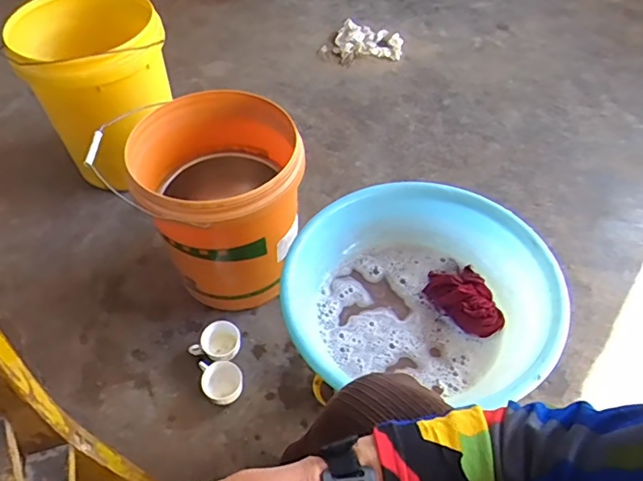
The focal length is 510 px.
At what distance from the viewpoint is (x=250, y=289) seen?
99.4cm

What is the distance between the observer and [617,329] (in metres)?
1.034

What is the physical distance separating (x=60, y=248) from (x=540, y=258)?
999 mm

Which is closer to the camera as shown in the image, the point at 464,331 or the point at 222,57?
the point at 464,331

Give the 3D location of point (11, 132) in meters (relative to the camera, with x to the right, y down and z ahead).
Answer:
(-0.858, -0.299, 1.421)

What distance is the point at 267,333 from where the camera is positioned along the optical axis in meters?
1.023

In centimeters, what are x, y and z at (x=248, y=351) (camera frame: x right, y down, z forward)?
(-14.3, 21.7, 100.2)

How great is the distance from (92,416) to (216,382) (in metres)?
0.226

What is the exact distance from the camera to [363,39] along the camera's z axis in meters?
1.687

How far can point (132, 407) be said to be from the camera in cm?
93.4

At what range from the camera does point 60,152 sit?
133.3 cm

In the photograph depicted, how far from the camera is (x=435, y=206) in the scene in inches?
30.64

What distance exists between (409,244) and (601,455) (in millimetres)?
522

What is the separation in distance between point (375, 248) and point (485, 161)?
651mm

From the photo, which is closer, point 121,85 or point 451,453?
point 451,453

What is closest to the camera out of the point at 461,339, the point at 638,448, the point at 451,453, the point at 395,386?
the point at 638,448

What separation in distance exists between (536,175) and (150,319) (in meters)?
0.978

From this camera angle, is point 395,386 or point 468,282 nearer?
point 395,386

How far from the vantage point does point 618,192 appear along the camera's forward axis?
127.4 cm

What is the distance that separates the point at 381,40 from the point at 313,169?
2.145ft

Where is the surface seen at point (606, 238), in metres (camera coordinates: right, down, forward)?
(0.663, -0.005, 1.195)

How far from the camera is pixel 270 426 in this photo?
3.002 ft

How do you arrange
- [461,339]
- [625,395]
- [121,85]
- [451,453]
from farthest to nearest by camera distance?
[121,85]
[625,395]
[461,339]
[451,453]
